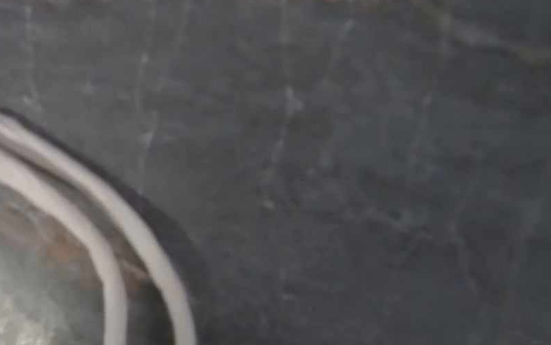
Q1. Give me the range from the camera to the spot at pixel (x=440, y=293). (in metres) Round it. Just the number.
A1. 0.09

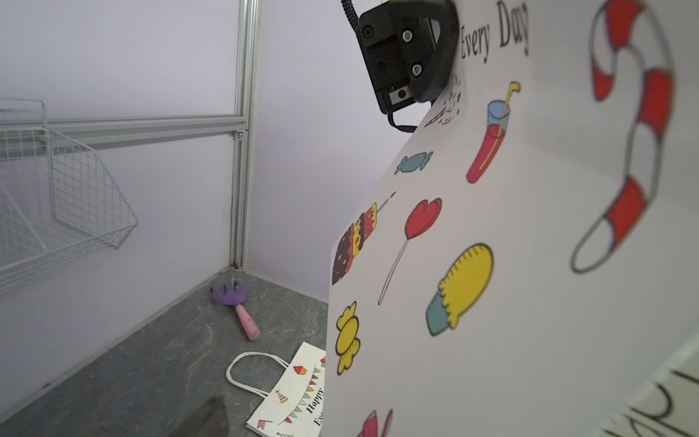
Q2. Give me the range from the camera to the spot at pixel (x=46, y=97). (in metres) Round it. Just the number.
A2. 0.45

